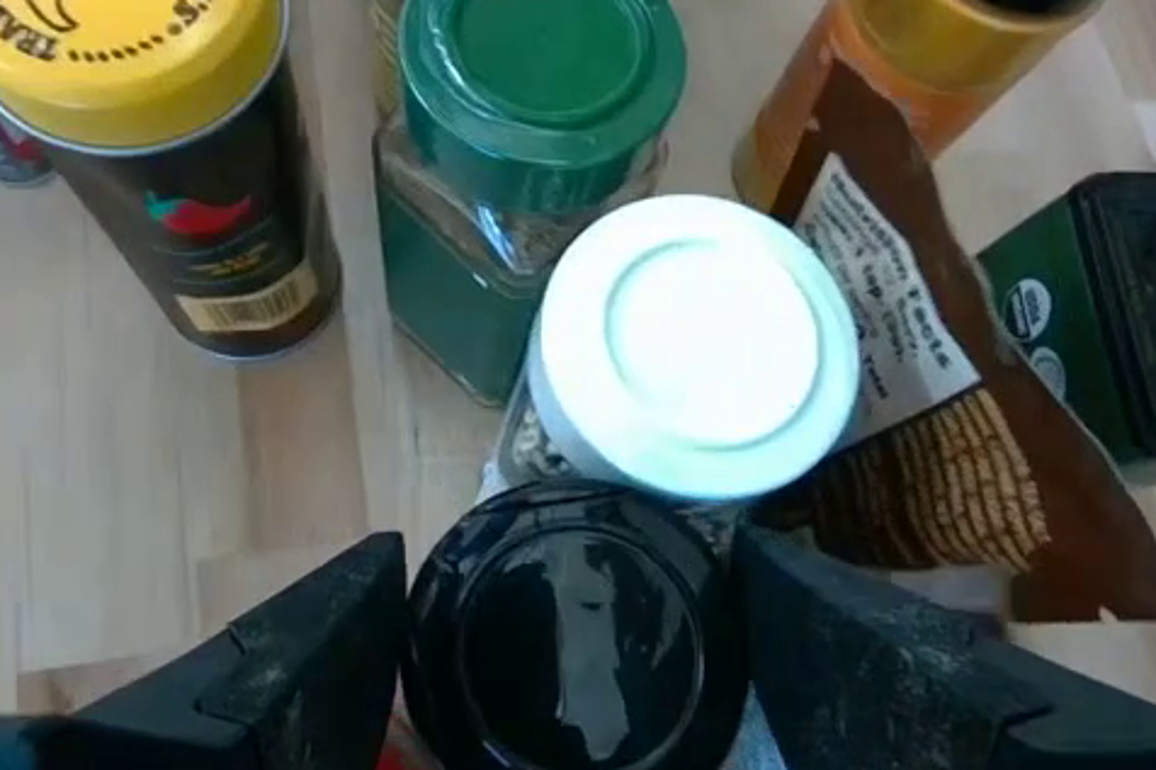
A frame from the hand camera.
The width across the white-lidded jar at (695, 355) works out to 4.5 cm.
